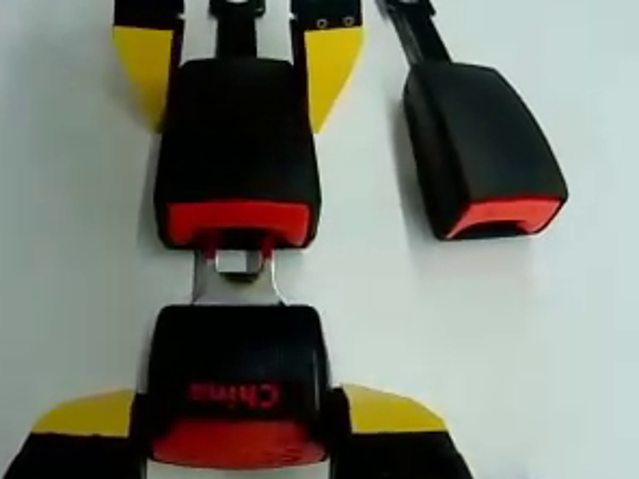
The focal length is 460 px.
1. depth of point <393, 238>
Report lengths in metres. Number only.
0.167
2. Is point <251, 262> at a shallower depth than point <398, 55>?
yes
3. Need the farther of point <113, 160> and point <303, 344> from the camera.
point <113, 160>
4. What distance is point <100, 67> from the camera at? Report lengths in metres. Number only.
0.181
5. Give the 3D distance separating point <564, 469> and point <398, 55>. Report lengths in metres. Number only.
0.197
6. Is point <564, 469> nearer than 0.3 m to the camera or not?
yes
